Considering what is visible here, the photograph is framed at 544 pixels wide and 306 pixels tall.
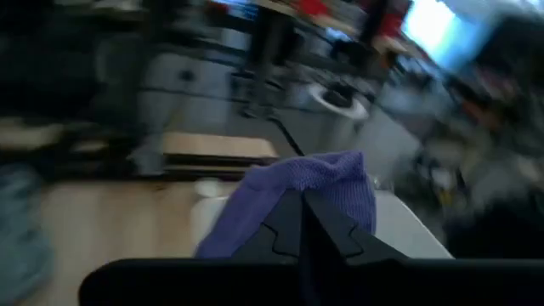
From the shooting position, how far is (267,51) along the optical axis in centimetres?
248.7

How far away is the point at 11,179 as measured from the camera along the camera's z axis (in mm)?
369

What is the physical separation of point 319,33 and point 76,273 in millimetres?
2470

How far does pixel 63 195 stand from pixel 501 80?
8.299 feet

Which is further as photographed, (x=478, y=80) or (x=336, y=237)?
(x=478, y=80)

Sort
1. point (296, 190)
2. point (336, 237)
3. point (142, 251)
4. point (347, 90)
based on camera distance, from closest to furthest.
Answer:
point (336, 237), point (296, 190), point (142, 251), point (347, 90)

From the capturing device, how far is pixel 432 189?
2.32 metres

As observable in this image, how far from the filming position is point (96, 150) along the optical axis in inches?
21.33

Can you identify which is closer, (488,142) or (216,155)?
(216,155)

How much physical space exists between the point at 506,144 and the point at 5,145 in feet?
9.05

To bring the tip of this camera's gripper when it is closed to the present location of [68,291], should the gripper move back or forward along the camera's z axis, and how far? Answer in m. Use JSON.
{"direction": "forward", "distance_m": 0.259}

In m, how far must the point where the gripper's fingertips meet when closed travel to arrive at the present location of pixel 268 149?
0.69

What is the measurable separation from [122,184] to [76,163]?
0.09 m

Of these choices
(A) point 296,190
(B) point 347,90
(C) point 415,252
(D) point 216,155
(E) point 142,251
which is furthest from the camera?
(B) point 347,90

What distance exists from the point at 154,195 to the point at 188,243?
0.427 ft

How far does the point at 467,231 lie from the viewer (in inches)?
65.44

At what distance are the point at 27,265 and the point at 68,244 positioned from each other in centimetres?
8.3

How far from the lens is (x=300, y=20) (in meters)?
2.27

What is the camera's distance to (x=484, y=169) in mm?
2234

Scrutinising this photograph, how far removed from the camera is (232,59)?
2.78 meters

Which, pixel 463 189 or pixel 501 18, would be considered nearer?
pixel 501 18

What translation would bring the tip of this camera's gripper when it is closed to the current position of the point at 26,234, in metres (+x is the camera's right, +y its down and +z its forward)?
(-0.330, 0.085, 0.243)

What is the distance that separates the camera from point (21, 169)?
0.47 meters

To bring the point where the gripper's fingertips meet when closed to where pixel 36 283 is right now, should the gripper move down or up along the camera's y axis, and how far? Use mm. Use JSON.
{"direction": "down", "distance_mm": 149}

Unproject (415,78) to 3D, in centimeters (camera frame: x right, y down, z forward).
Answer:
(161.5, -86.1, 310.5)

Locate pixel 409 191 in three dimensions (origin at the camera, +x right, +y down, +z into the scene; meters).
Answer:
(1.137, 0.311, 2.285)

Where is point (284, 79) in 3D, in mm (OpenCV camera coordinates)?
(112, -750, 2753)
